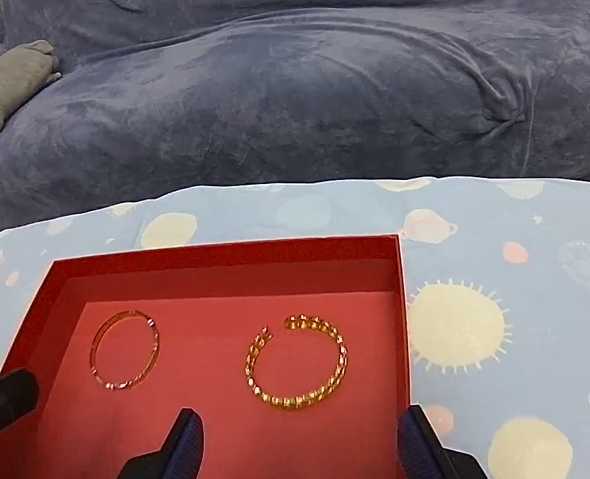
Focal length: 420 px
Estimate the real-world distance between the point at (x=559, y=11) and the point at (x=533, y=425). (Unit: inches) 38.2 in
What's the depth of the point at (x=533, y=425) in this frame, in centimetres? 17.8 cm
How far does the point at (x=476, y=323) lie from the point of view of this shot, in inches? 9.1 in
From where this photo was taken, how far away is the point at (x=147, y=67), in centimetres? 89.5 cm
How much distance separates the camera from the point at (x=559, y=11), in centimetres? 72.3 cm
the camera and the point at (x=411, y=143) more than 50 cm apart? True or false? true
